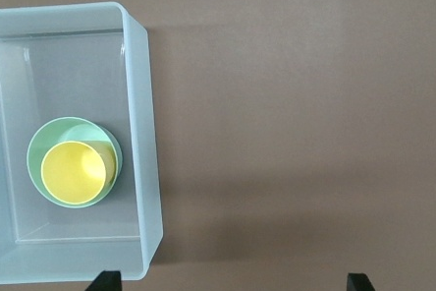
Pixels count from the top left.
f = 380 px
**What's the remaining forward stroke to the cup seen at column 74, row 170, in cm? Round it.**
32

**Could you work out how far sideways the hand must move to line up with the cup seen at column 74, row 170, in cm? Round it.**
left: 23

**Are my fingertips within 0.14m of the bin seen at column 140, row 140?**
No

